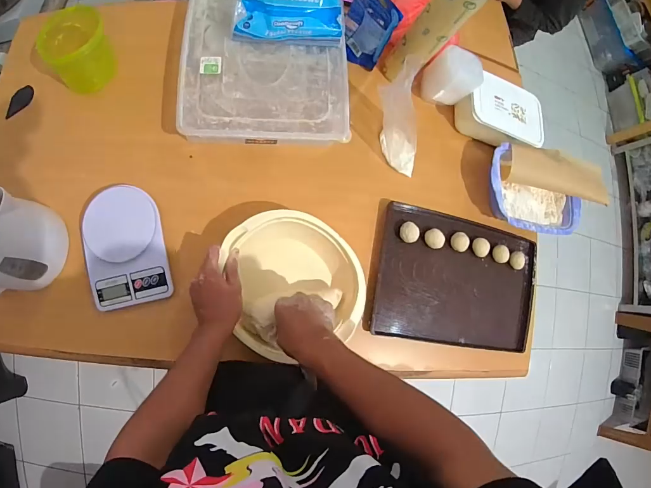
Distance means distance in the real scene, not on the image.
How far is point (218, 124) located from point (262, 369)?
1.271 ft

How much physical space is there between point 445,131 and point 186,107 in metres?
0.50

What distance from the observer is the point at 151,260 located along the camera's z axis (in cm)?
58.2

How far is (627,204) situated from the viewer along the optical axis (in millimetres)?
1856

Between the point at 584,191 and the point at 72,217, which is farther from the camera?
the point at 584,191

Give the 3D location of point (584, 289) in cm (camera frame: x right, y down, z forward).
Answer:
(136.2, 17.2, 170.8)

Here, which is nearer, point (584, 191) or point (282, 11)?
point (282, 11)

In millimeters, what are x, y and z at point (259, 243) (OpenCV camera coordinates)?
(-111, -1, 657)

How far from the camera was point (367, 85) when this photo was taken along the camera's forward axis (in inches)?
28.67

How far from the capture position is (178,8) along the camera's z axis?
2.186 ft

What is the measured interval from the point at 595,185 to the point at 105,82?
1.02 meters

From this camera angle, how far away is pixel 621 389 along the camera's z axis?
5.692 feet

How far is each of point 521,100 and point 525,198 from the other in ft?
0.69

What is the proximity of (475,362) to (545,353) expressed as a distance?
1.19m

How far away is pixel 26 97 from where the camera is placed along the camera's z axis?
1.867 feet

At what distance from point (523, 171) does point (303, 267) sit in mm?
489

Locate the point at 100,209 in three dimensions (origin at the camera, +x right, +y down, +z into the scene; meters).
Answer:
(-0.364, -0.069, 0.566)

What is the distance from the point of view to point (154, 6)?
2.151 ft

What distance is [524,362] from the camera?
2.445 feet

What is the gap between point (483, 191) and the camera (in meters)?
0.76
